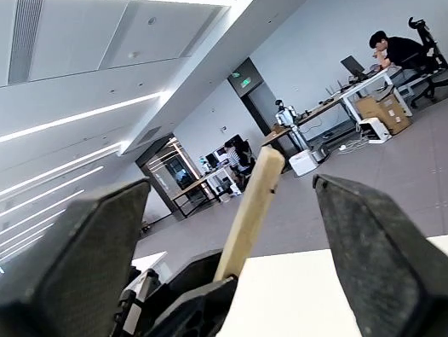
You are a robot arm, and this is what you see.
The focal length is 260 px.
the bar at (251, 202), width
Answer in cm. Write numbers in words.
two centimetres
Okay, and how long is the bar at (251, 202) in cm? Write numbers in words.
ten centimetres
